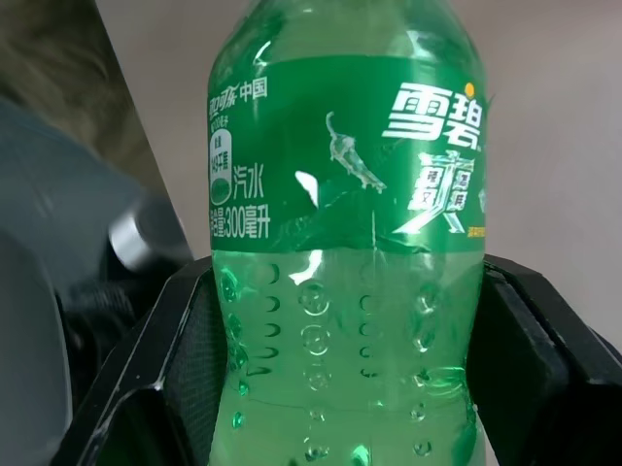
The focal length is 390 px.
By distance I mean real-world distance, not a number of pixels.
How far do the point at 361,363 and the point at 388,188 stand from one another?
0.032 metres

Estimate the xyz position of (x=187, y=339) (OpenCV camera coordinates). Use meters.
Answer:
(-0.020, 0.019, 0.066)

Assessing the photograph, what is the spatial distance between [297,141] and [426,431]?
0.058 m

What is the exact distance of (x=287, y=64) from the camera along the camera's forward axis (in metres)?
0.064

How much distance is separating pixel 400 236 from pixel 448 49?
0.111 feet

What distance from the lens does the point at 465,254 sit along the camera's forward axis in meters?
0.068

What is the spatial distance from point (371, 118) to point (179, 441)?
61mm

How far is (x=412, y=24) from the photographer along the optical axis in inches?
2.54

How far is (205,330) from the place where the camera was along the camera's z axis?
73 mm

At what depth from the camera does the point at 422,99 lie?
6.3cm

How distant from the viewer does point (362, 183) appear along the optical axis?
0.206ft

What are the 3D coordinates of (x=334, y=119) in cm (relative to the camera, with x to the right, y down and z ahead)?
(0.5, -1.8, 6.3)

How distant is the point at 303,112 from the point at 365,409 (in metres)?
0.055

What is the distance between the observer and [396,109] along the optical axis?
0.205 feet

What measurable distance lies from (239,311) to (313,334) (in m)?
0.014

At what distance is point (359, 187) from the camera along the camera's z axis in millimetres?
63

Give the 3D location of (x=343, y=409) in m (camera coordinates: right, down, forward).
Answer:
(0.007, 0.033, 0.071)

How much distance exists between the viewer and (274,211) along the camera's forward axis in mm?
66
